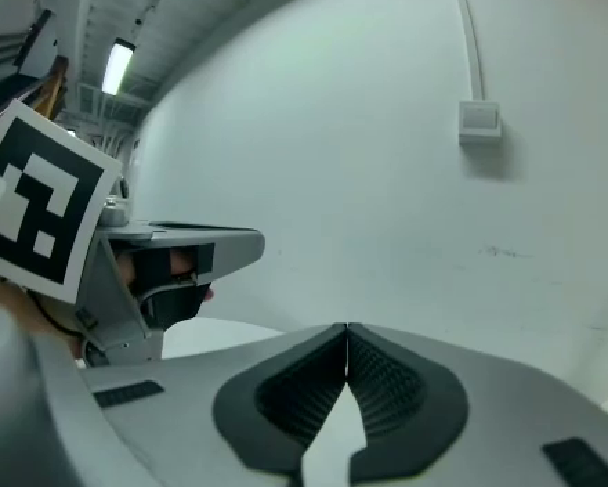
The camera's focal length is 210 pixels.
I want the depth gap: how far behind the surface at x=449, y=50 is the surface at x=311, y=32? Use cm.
Around 27.5 cm, I think.
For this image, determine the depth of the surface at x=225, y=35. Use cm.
I'd estimate 105.6 cm.
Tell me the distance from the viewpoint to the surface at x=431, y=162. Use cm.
Around 38.4 cm.
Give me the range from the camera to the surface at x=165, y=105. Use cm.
174.1 cm.
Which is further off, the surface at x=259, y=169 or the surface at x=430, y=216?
The surface at x=259, y=169 is further away.
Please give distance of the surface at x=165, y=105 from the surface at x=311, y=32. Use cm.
Straight line: 195.3 cm.
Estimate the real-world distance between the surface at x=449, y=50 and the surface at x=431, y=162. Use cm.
About 33.1 cm, straight-line.
